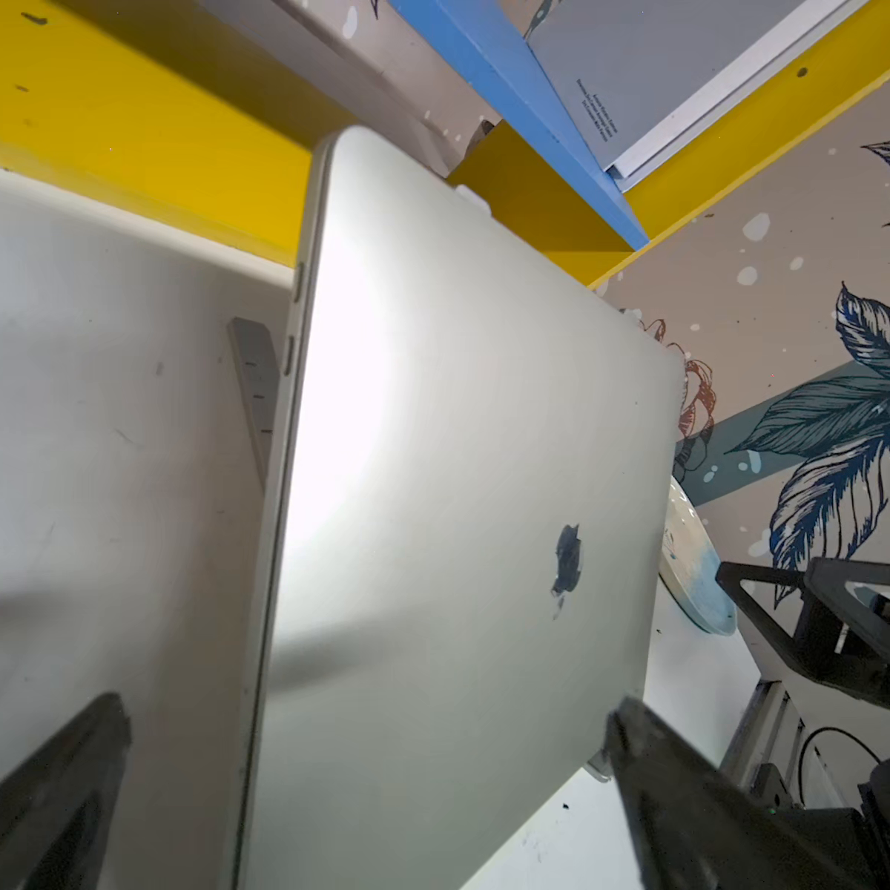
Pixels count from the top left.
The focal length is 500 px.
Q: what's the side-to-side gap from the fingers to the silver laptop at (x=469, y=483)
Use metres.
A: Right 0.029 metres
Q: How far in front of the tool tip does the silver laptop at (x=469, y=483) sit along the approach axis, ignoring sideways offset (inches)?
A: 2.7 inches
